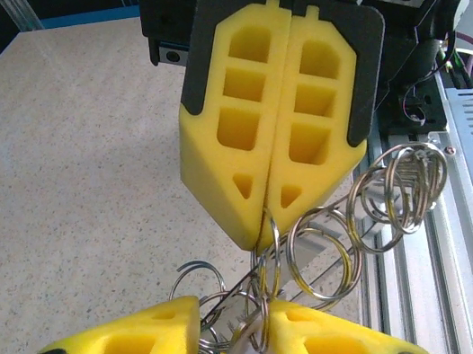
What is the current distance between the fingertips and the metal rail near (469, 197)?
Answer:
33.6 centimeters
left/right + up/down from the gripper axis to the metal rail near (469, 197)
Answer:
right 22.9 centimeters; down 8.8 centimeters
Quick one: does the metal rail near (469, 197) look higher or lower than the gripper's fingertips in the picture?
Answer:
higher
